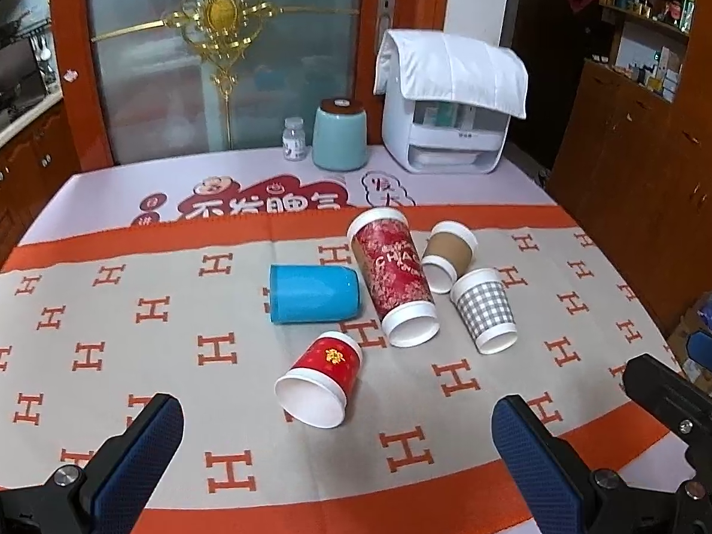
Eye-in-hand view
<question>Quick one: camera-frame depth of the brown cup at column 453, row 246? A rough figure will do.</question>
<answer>approx. 48 centimetres</answer>
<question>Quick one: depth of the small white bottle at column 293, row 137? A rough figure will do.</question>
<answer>approx. 73 centimetres</answer>
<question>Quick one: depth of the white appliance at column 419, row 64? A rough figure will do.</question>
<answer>approx. 56 centimetres</answer>
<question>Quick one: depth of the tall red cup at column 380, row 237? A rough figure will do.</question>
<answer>approx. 46 centimetres</answer>
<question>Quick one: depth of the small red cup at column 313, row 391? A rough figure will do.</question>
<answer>approx. 34 centimetres</answer>
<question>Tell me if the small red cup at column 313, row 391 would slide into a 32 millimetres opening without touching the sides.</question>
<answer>no</answer>
